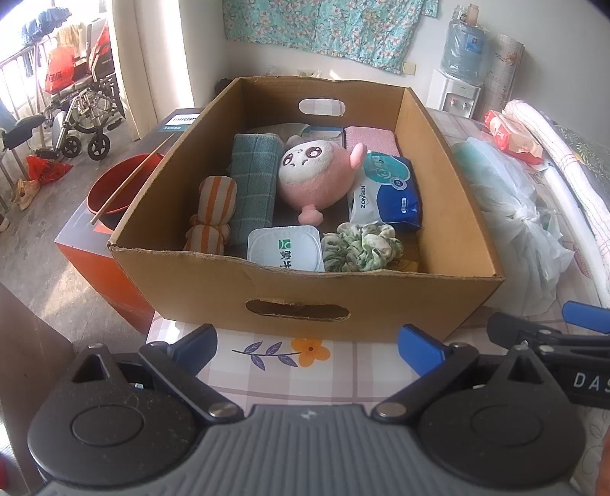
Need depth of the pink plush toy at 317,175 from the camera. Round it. 12 inches
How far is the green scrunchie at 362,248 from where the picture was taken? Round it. 10 inches
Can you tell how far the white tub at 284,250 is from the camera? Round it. 9 inches
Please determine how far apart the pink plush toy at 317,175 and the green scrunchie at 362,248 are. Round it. 4 inches
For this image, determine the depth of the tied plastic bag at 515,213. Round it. 10 inches
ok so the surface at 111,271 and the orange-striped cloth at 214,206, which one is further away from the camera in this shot The surface at 111,271
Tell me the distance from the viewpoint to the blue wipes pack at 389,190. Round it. 12 inches
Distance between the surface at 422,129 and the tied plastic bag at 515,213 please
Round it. 6 inches
